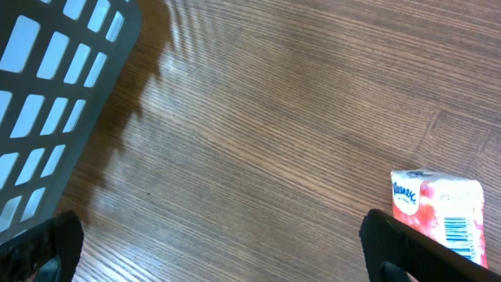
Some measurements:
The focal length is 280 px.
<question>The small red-and-pink packet sits on which side of the fingers, left or right?</question>
<answer>I'm going with right.</answer>
<question>Along the gripper's pointing direction, would the small red-and-pink packet lie beyond a 4in advance? Reply YES or NO.</question>
<answer>NO.</answer>
